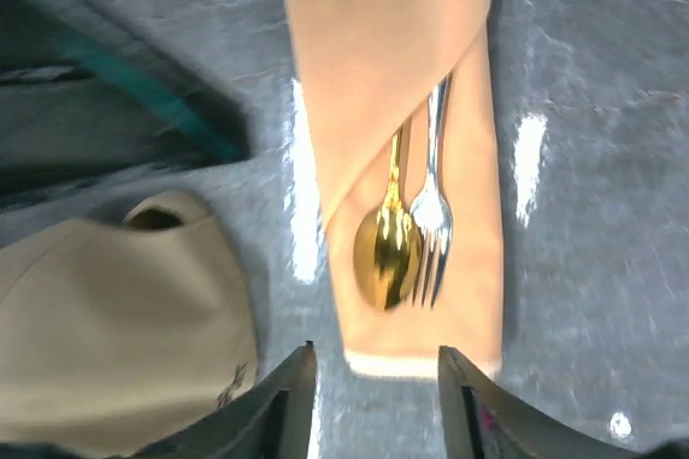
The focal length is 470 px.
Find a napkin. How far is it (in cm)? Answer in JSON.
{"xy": [374, 59], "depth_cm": 19.6}
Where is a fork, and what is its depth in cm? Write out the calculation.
Position in the image: (429, 210)
Edges: (429, 97), (432, 306)
Span in pixels = sqrt((432 - 429)^2 + (306 - 97)^2) = 209 px
Actual span: about 10.3 cm
Distance from the camera = focal length * actual span / span in pixels = 470 * 10.3 / 209 = 23.2 cm
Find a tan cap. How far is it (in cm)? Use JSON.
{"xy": [127, 325], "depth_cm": 22.8}
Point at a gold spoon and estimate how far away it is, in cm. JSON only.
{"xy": [389, 241], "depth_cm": 23.5}
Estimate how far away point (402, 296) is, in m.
0.249
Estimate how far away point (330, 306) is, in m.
0.283
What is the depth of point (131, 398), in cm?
23.8
